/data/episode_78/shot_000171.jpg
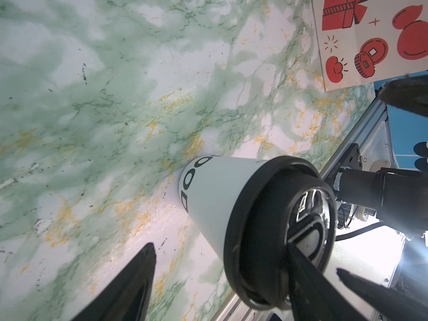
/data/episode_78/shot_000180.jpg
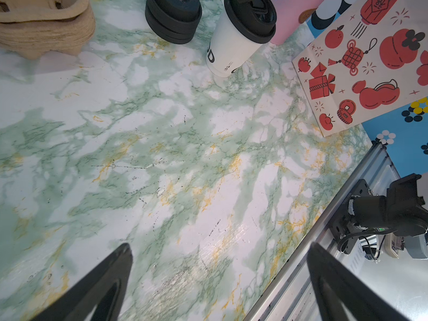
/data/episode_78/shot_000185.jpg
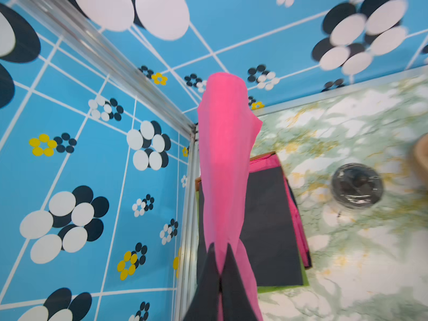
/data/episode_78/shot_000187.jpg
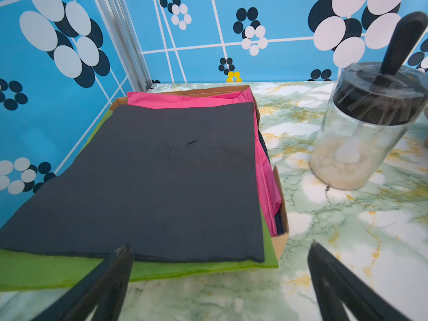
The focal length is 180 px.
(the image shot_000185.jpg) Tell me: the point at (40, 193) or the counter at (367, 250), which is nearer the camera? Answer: point at (40, 193)
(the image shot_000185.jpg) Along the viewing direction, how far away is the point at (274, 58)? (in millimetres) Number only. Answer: 379
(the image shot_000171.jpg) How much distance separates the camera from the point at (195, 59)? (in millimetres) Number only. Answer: 186
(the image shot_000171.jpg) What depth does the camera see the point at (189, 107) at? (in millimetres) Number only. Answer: 189
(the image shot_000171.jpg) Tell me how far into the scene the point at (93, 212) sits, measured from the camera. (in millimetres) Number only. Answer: 156
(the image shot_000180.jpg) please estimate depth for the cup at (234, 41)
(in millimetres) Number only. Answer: 259
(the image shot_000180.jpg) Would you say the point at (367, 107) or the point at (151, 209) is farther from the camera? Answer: point at (367, 107)
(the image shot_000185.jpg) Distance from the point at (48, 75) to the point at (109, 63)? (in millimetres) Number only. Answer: 114
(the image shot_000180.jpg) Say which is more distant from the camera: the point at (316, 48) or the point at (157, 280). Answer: point at (316, 48)
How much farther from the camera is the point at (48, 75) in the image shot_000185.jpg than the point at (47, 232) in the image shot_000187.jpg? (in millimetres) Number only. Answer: 150
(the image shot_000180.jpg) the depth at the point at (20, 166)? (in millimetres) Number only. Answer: 196
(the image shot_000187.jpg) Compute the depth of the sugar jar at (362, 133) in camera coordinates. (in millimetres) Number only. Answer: 149
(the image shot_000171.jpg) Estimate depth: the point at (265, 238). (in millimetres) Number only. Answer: 90
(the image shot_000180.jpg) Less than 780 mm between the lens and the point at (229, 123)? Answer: yes
